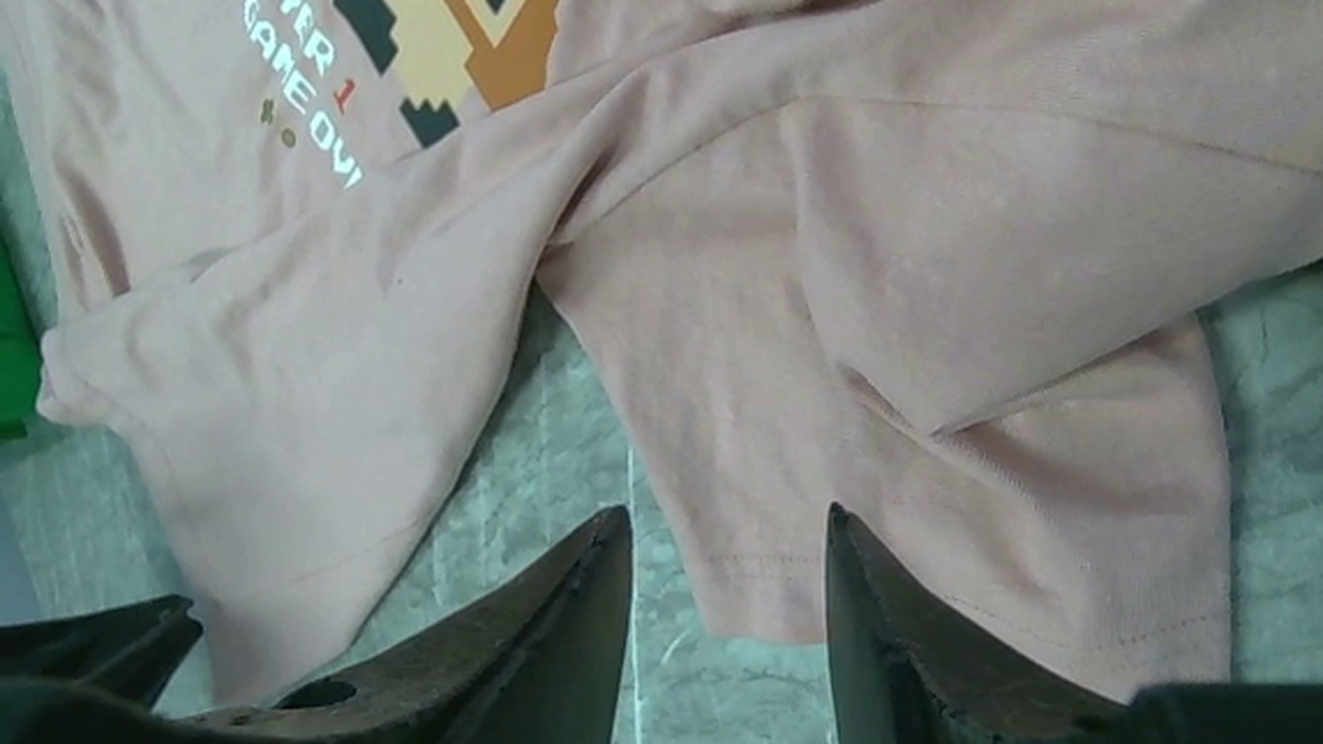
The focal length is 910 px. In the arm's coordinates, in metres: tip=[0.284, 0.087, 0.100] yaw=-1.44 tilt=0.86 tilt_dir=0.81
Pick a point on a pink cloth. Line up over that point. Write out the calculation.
Pink cloth: at (880, 167)
Where the gripper would land: (928, 436)
Error right in the image ≈ -0.010 m
Error up in the image ≈ 0.059 m
Image right, in the arm's axes = (cos(yaw), sin(yaw)) = (cos(-1.44), sin(-1.44)) = (0.130, -0.991)
Image up, in the arm's axes = (-sin(yaw), cos(yaw)) = (0.991, 0.130)
Move = error right · image right + error up · image up = -0.010 · (0.130, -0.991) + 0.059 · (0.991, 0.130) = (0.057, 0.018) m
Target = tip + move = (0.284, 0.087) + (0.057, 0.018) = (0.341, 0.105) m
Distance to move = √(0.057² + 0.018²) = 0.060 m
Lined up already (within 0.02 m)? 0.060 ≥ 0.02, so no
